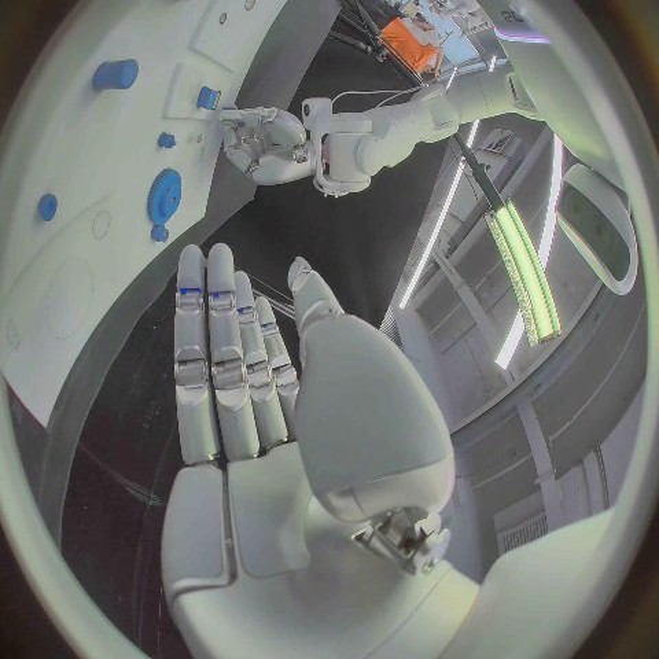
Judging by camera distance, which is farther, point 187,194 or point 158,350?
point 158,350

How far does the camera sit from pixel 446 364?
8.158ft

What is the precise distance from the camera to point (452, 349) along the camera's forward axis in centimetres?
245.9

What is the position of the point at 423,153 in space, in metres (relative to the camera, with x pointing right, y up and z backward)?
(0.779, 1.088, -1.058)

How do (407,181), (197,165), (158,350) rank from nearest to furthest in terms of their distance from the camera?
1. (197,165)
2. (158,350)
3. (407,181)

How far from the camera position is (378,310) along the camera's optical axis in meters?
1.47

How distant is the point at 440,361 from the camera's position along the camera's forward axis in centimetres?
258.1

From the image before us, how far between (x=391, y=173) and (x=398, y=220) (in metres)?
0.28

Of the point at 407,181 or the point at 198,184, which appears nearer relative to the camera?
the point at 198,184

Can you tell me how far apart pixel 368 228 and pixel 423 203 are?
0.52m

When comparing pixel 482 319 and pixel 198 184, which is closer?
pixel 198 184

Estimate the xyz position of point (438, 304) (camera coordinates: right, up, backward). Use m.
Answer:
(1.923, 0.332, -2.710)

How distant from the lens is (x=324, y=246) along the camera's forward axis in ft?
3.85

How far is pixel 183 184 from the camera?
0.687 feet

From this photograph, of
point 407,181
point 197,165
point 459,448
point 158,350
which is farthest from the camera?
point 459,448

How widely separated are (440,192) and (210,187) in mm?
3677

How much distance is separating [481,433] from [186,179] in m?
2.19

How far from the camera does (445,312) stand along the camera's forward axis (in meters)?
2.58

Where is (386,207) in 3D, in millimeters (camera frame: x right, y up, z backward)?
(453, 687, -1163)

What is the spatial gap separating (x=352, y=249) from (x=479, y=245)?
2.54 meters

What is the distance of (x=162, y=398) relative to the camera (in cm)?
57.5

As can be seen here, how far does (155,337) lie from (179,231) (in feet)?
2.04

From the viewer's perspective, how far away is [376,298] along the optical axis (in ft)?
4.67
